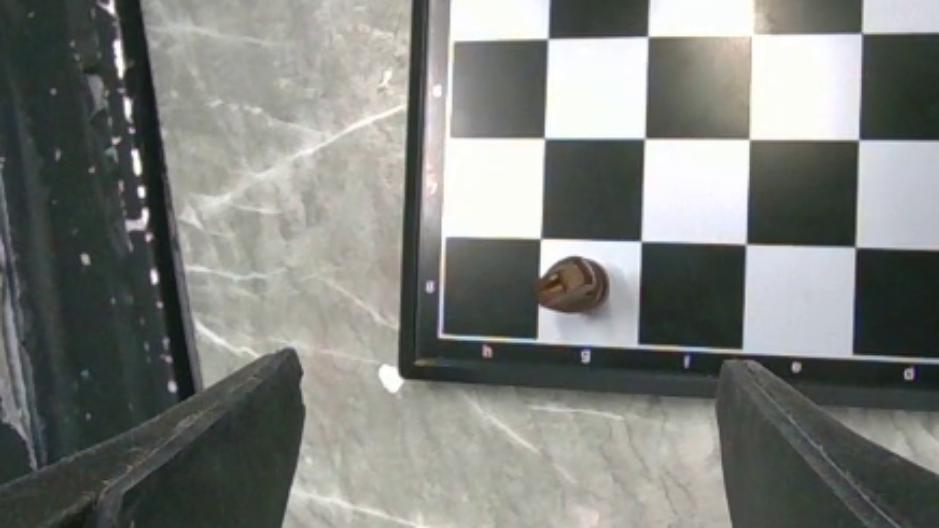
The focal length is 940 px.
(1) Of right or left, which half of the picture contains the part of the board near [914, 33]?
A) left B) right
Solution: B
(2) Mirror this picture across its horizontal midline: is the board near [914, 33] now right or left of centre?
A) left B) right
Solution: B
